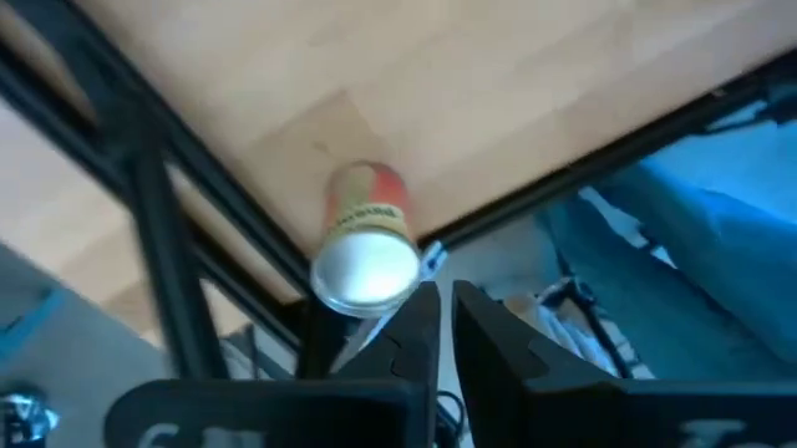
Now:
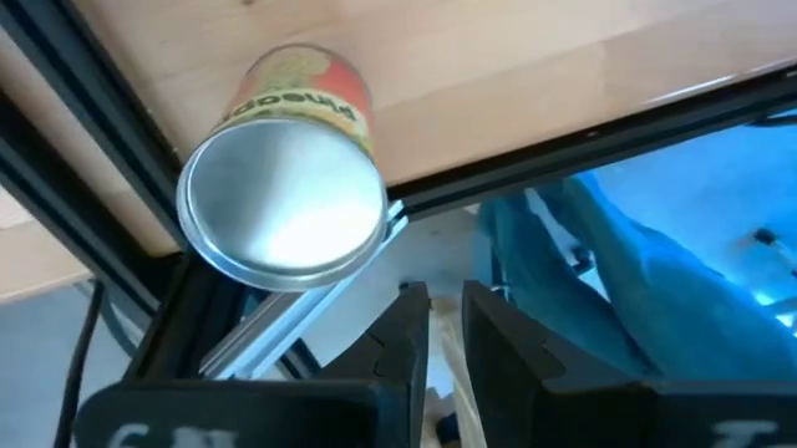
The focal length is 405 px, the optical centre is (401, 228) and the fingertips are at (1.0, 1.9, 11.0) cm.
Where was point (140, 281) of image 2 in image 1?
[282, 325]
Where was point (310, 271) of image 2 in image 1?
[383, 303]
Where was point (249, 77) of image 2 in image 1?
[332, 197]
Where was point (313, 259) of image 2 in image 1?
[382, 296]
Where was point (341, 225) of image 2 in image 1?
[395, 276]
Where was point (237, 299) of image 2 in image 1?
[343, 326]
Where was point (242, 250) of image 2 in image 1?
[345, 298]
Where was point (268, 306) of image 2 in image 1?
[362, 328]
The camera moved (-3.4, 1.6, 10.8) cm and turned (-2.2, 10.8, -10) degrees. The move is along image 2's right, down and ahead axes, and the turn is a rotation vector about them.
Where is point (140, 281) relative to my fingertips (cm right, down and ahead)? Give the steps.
Match in image 1: (282, 325)
Lens distortion: small, but the shift is too small to rely on once the turn is undone
Depth ≈ 24.7 cm
Right of the camera ≈ -16.2 cm
Down from the camera ≈ 3.3 cm
From the fingertips = (right, down, depth) − fingertips = (-16.2, 3.3, 24.7) − (1.0, 1.9, 11.0) = (-17.2, 1.4, 13.7) cm
Between the fingers? no
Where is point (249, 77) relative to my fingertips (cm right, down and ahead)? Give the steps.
Match in image 1: (332, 197)
Lens distortion: small
With the camera's turn undone = (332, 197) rotated by (2.2, -10.8, 10) degrees = (258, 160)
Shift in y = 160 − 77 = 83 px
Pixels from centre = 160 − 228 = -68 px
Depth = (focal length × move down − pixels from centre × move ahead) ÷ shift = (405 × 1.6 − (-68) × 10.8) ÷ 83 = (648 − (-734.4)) ÷ 83 = 1382.4 ÷ 83 = 16.7 cm
Right of the camera = (x − centre x) × depth ÷ focal length = (249 − 401) × 16.7 ÷ 405 = -6.3 cm
Down from the camera = (y − centre y) × depth ÷ focal length = (77 − 228) × 16.7 ÷ 405 = -6.2 cm
From the fingertips = (right, down, depth) − fingertips = (-6.3, -6.2, 16.7) − (1.0, 1.9, 11.0) = (-7.3, -8.1, 5.7) cm
Between the fingers? no
